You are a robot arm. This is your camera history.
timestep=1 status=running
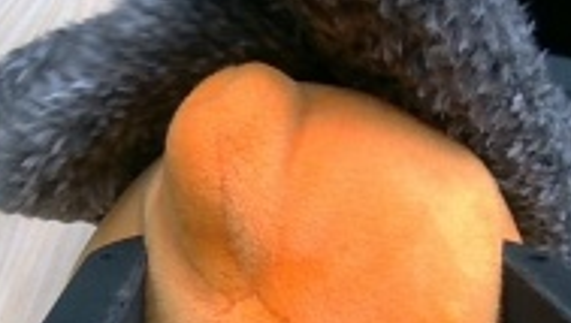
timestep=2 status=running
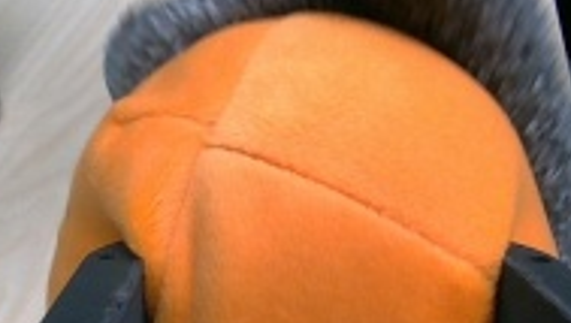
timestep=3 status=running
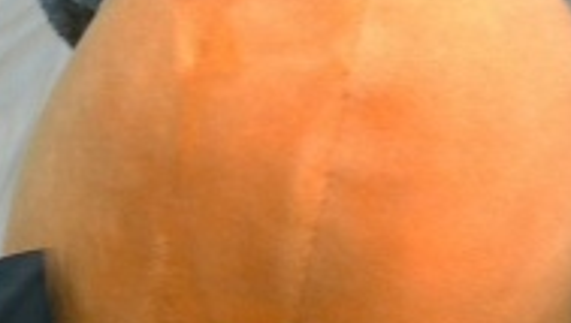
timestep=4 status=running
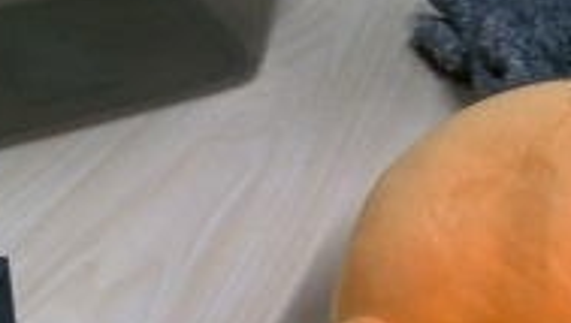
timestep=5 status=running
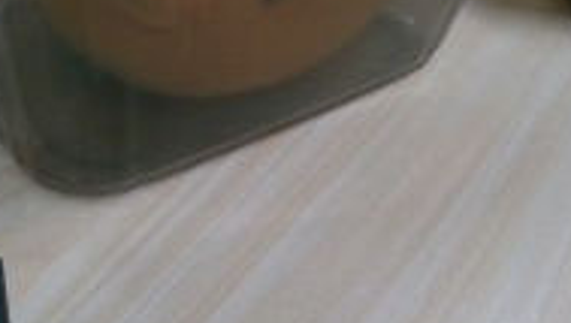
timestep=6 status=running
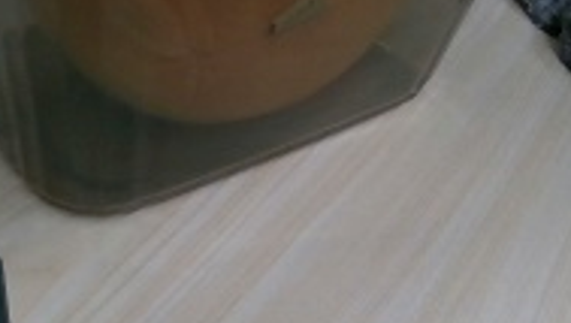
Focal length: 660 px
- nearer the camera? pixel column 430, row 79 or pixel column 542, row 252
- pixel column 542, row 252
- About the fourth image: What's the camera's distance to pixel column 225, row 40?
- 0.331 m
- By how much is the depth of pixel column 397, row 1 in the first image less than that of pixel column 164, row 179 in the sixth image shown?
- 0.118 m
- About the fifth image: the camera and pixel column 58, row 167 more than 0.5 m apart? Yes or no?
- no
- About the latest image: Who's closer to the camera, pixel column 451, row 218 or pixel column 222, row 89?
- pixel column 222, row 89
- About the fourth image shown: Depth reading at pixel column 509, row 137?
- 0.181 m
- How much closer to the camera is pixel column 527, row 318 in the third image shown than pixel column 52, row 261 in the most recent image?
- 0.121 m
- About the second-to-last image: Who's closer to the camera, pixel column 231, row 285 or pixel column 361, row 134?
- pixel column 231, row 285
